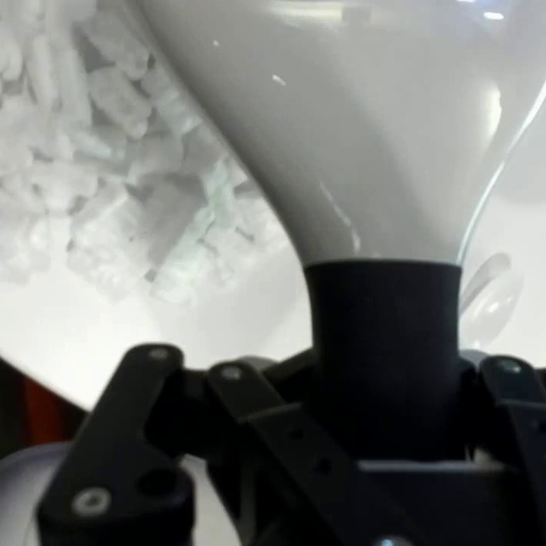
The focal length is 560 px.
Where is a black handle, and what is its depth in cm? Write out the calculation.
Position in the image: (384, 344)
Edge pixels: (319, 362), (460, 359)
Size in pixels = sqrt((460 - 319)^2 + (362 - 359)^2) = 141 px
True size ≈ 3.3 cm
Distance from the camera = focal length * true size / size in pixels = 560 * 3.3 / 141 = 13.1 cm
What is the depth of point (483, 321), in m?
0.349
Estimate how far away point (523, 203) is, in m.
0.333
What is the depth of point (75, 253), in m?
0.256
